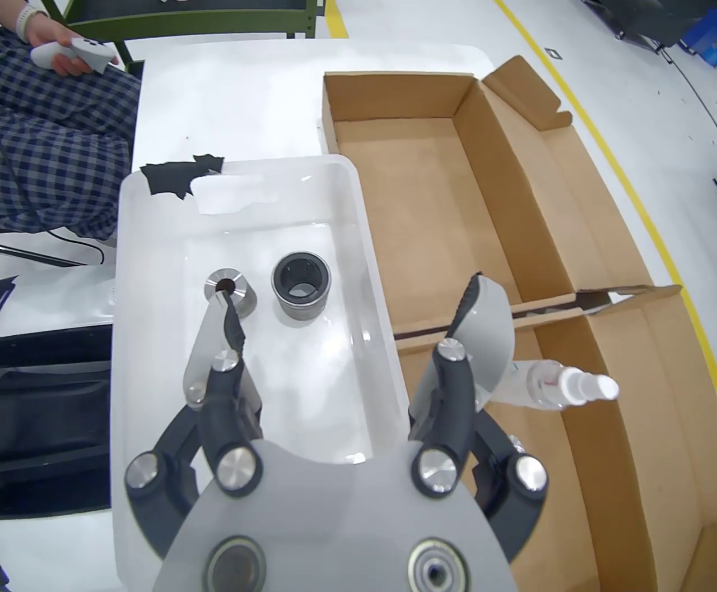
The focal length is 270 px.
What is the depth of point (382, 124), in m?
0.391
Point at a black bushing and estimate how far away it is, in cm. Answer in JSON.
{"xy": [301, 280], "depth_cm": 26.8}
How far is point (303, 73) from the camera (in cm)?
41.0
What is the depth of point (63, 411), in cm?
46.6
